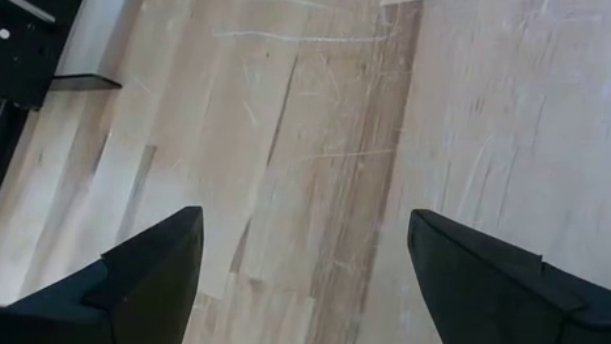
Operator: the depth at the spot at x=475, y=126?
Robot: 0.147 m
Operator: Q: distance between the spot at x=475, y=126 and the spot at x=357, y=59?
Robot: 0.058 m
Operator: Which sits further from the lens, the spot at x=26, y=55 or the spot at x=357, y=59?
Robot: The spot at x=26, y=55
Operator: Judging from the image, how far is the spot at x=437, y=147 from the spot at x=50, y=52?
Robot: 0.276 m
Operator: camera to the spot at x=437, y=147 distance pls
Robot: 0.151 m
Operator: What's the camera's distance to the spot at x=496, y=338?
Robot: 0.076 m
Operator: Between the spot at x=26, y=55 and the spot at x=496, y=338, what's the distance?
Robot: 0.316 m
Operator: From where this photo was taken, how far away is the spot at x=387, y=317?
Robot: 0.145 m
